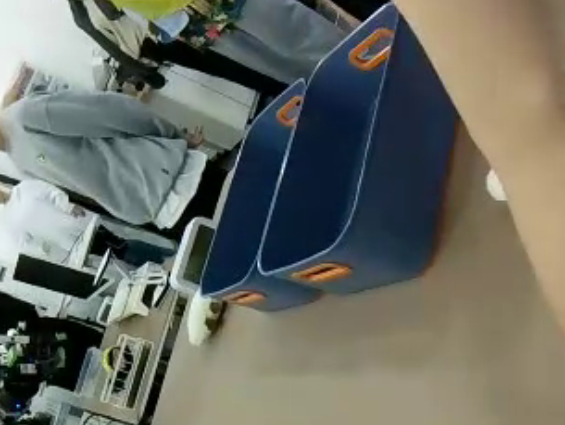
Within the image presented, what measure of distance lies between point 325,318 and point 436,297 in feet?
0.653

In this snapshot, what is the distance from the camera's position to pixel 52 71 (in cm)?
525.2

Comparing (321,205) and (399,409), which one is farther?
(321,205)

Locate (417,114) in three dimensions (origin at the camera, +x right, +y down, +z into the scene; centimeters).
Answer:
(12.7, -9.3, 61.8)

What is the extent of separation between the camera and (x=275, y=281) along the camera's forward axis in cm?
73.4

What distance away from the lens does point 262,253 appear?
72.8cm

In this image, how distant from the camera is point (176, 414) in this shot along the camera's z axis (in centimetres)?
110.9

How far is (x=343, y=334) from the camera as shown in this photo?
0.698 meters

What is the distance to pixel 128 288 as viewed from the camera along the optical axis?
2.726 meters

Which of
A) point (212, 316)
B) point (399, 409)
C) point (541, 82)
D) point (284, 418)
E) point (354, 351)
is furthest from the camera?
point (212, 316)

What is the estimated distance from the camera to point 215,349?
105.1 cm

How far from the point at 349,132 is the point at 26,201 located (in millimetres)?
4644

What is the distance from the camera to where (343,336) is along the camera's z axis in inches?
27.49

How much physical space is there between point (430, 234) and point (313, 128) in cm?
24.9

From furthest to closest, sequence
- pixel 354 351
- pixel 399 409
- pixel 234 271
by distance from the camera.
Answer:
pixel 234 271 > pixel 354 351 > pixel 399 409

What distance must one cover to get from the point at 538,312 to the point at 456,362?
88 mm

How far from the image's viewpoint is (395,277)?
0.614 metres

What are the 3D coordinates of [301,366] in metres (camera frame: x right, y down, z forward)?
(0.022, 0.177, 0.758)

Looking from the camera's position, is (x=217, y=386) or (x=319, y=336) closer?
(x=319, y=336)

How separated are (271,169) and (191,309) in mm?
287

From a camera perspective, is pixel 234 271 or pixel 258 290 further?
pixel 234 271

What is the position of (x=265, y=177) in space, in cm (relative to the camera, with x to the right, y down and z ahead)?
(-2.4, -5.2, 97.6)
